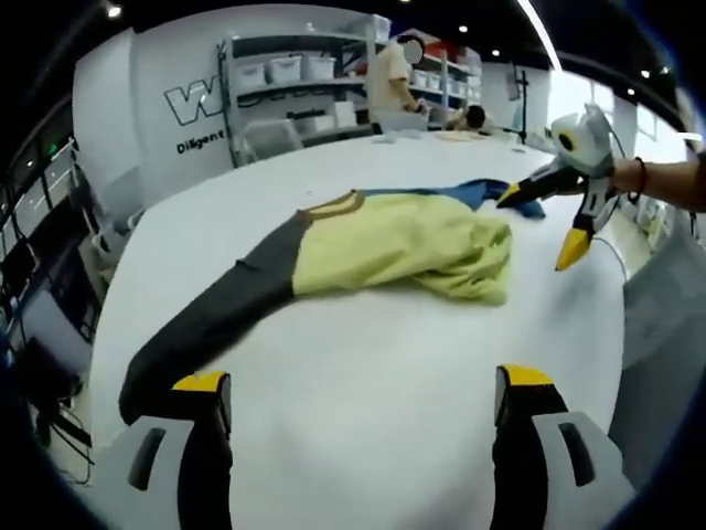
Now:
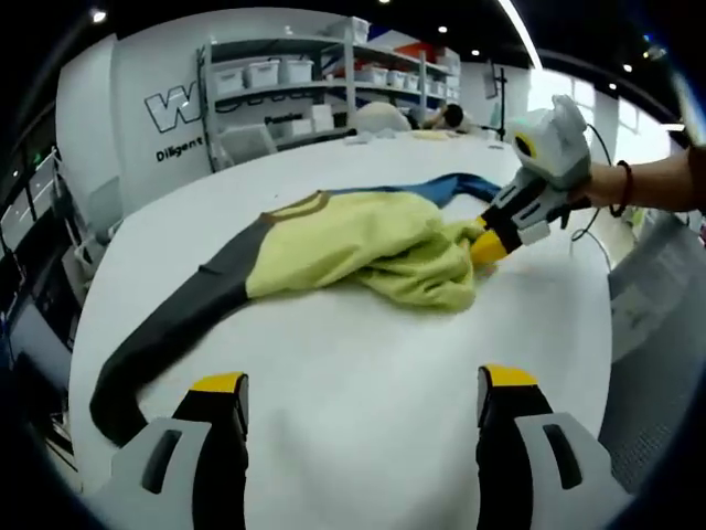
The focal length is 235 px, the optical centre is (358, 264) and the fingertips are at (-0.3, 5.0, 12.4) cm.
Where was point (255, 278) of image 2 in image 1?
[300, 276]
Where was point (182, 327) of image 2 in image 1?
[225, 321]
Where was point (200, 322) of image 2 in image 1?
[244, 317]
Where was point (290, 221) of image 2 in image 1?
[328, 219]
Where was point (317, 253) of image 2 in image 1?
[361, 253]
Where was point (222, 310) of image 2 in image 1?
[267, 306]
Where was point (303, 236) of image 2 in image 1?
[344, 236]
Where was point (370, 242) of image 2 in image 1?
[416, 245]
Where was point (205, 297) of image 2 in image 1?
[248, 292]
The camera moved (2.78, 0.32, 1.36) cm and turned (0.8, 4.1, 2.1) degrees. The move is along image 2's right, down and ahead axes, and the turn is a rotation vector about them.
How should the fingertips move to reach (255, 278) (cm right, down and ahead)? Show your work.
Same point in image 1: (300, 276)
Lens distortion: too large to triangulate
Estimated depth: about 22.3 cm
Right of the camera: about -10.5 cm
Down from the camera: about 1.5 cm
From the fingertips = (right, down, depth) - fingertips = (-10.5, 1.5, 22.3) - (-0.3, 5.0, 12.4) = (-10.2, -3.5, 9.9) cm
Is that point where the fingertips would close? no
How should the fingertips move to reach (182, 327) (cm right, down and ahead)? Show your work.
Same point in image 1: (225, 321)
Lens distortion: too large to triangulate
Estimated depth: about 16.8 cm
Right of the camera: about -16.4 cm
Down from the camera: about 5.9 cm
From the fingertips = (right, down, depth) - fingertips = (-16.4, 5.9, 16.8) - (-0.3, 5.0, 12.4) = (-16.1, 0.9, 4.4) cm
Is that point where the fingertips would close? no
